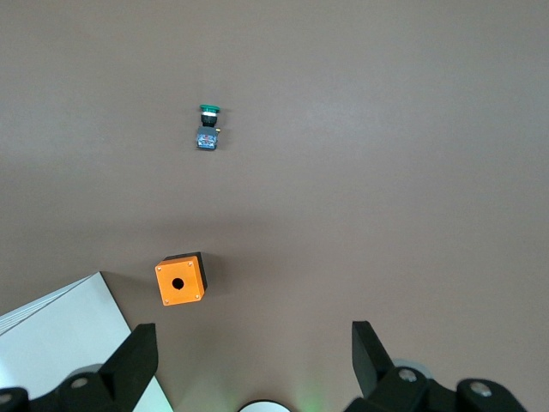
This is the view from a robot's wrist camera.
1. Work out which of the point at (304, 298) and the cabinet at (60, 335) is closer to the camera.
The cabinet at (60, 335).
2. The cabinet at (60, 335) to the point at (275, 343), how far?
39.1 cm.
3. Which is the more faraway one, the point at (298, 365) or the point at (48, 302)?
The point at (298, 365).
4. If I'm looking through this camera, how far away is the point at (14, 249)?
66.4 cm.
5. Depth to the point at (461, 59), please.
60.7 cm.
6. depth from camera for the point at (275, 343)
69.3 cm.
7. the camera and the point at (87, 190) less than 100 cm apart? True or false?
True.
